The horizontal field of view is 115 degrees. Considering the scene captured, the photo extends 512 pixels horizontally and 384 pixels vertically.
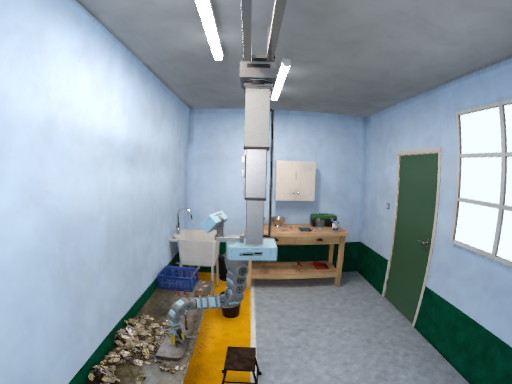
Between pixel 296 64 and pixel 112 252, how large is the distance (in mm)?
2177

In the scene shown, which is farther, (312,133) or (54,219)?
(312,133)

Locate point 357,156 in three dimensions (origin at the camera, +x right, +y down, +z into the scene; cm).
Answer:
(169.1, -59.1, 400.3)

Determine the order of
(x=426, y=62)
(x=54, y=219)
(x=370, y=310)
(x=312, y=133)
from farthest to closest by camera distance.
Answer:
(x=312, y=133) > (x=370, y=310) > (x=426, y=62) > (x=54, y=219)

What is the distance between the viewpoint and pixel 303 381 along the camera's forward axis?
1.72 metres

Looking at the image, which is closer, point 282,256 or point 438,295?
point 438,295

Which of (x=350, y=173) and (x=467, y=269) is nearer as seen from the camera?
(x=467, y=269)

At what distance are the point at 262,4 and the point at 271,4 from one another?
0.169ft

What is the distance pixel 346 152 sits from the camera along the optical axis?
3993mm

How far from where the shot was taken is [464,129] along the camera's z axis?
1731 millimetres

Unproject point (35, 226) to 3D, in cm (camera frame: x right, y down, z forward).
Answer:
(-103.4, 16.2, 87.7)

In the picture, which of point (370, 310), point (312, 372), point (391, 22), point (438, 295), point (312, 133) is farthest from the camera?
point (312, 133)

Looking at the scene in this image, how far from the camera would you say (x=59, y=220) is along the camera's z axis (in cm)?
106.7

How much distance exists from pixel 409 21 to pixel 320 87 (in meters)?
1.58

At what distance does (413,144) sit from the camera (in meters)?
2.62

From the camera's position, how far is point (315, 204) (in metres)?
4.06

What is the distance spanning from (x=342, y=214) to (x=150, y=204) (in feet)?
9.88

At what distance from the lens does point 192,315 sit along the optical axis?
2.01 metres

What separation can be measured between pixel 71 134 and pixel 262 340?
2.47 m

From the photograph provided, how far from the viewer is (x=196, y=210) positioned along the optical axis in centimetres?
402.5

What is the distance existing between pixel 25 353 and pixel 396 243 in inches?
146.76

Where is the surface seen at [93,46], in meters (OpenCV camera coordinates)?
(-1.018, -0.912, 1.192)

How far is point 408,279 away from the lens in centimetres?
260.8
